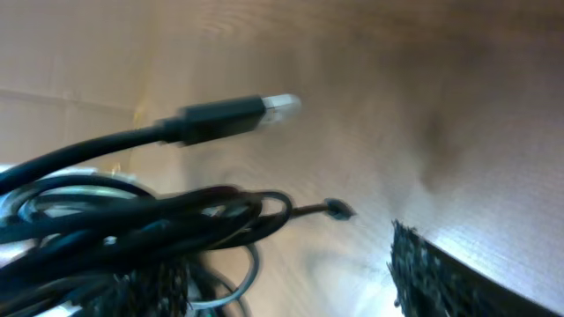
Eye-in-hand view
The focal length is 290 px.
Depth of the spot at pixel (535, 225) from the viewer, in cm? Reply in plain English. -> The camera is 16.1 centimetres from the spot at pixel (535, 225).
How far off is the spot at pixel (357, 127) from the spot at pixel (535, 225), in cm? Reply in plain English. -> My estimate is 14.1 centimetres.
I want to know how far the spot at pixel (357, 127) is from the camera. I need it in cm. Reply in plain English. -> 26.0 centimetres.
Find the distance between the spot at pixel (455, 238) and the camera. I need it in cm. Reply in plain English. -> 19.2 centimetres from the camera.
